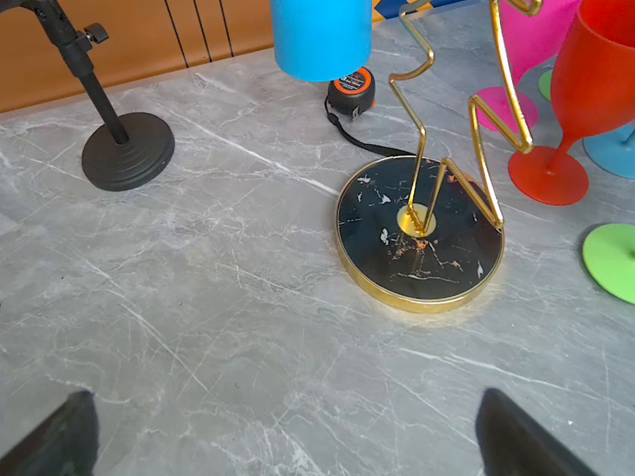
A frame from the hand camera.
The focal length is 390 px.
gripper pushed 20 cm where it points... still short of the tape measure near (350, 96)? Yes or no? Yes
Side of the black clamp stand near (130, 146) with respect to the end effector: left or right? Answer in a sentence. The lateral correction needed for the black clamp stand near (130, 146) is to the left.
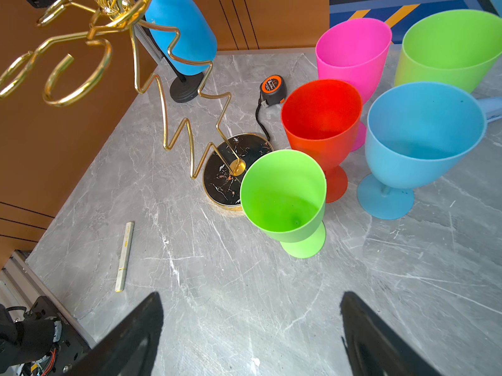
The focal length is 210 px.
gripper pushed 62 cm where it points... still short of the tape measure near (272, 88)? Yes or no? No
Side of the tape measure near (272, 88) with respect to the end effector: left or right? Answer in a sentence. The lateral correction needed for the tape measure near (272, 88) is to the right.
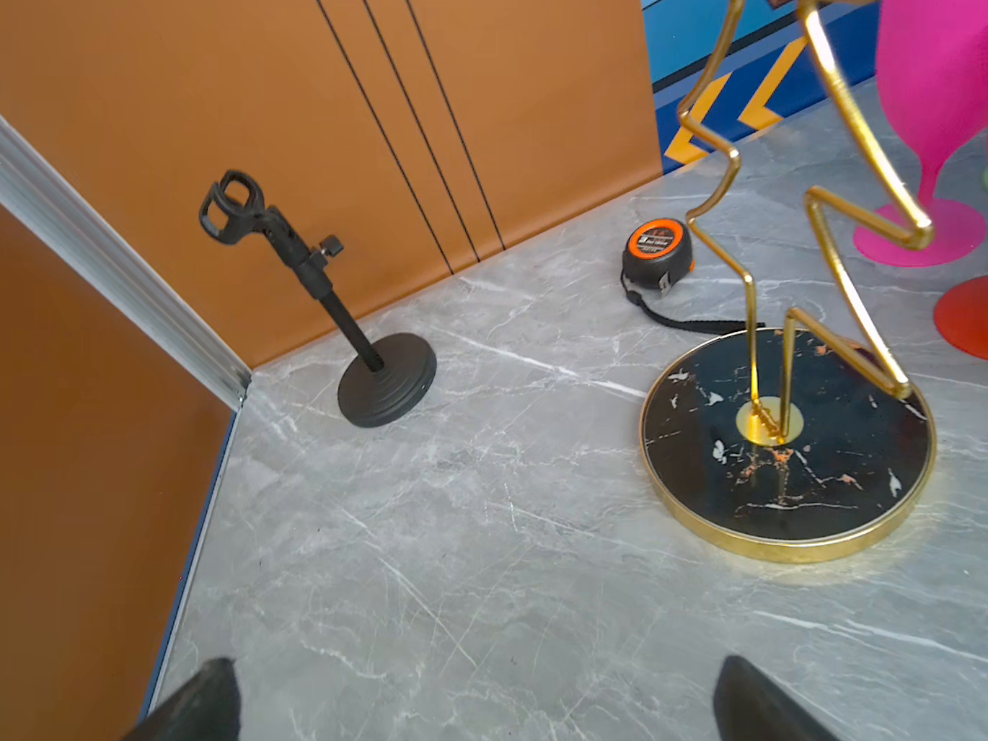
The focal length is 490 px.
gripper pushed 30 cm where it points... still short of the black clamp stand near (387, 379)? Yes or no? Yes
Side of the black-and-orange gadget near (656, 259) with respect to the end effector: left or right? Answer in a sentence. The lateral correction needed for the black-and-orange gadget near (656, 259) is to the right.
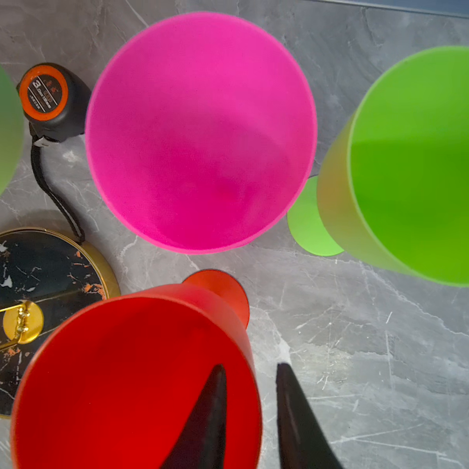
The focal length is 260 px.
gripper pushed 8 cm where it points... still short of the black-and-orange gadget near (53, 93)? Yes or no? Yes
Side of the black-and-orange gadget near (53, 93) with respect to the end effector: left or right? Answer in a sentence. The lateral correction needed for the black-and-orange gadget near (53, 93) is to the left.
